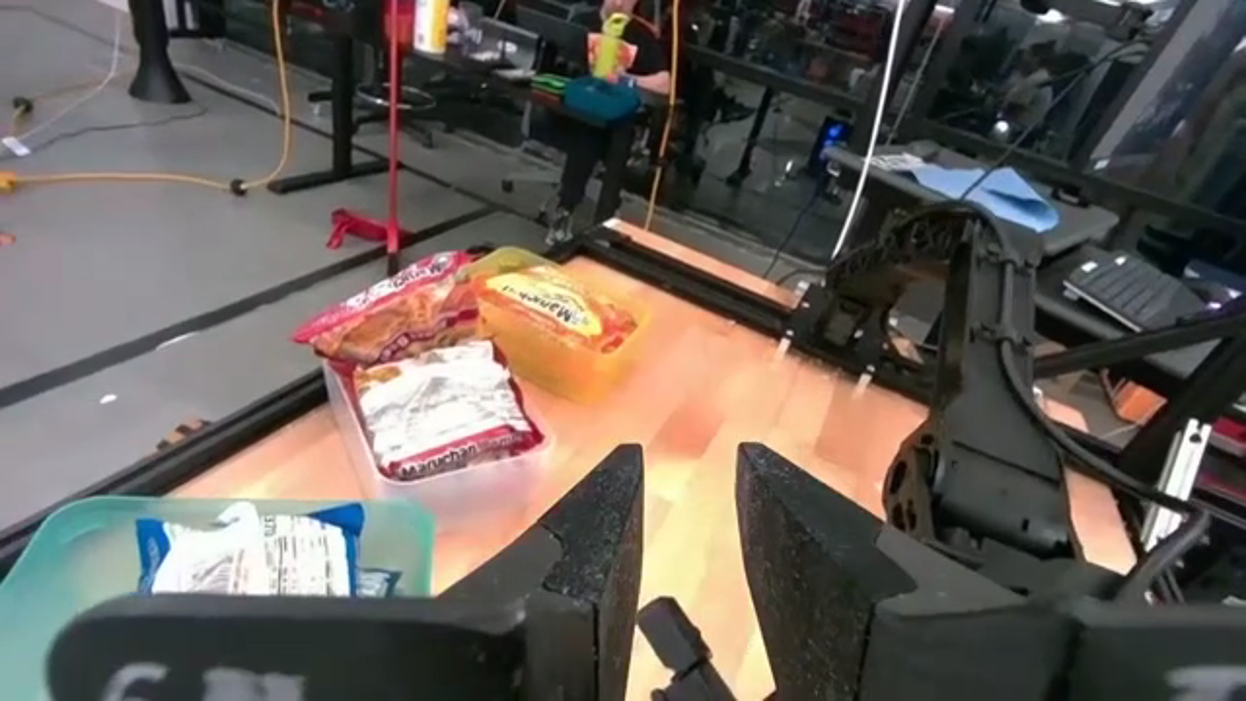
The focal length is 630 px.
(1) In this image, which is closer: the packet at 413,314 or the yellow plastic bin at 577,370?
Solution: The packet
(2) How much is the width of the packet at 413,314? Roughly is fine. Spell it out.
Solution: Six centimetres
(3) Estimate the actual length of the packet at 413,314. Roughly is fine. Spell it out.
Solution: Twelve centimetres
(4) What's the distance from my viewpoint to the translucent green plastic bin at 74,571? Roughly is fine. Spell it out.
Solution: Thirty-three centimetres
